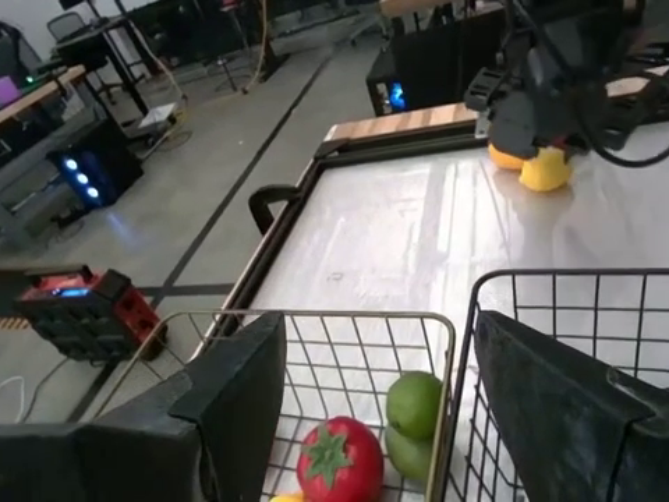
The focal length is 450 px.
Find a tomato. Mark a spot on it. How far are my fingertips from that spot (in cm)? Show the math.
Where the fingertips would meet: at (380, 334), depth ≈ 11.0 cm
Tomato: at (342, 458), depth ≈ 33.2 cm
Forward = object depth − fingertip depth = 33.2 − 11.0 = 22.2 cm
Right of the fingertips ≈ -0.8 cm
Down from the fingertips ≈ 13.0 cm
Distance = √(forward² + right² + down²) = √(22.2² + (-0.8)² + 13.0²) = 25.7 cm
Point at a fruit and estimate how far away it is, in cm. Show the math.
Pixel: (413, 392)
Edges: (407, 436), (417, 372)
Apparent size = √((417 − 407)² + (436 − 372)²) = 65 px
True size ≈ 4.9 cm
Depth = focal length × true size ÷ apparent size = 450 × 4.9 ÷ 65 = 33.9 cm
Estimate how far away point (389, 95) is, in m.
2.29
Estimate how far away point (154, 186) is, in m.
3.41
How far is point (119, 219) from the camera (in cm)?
316.6
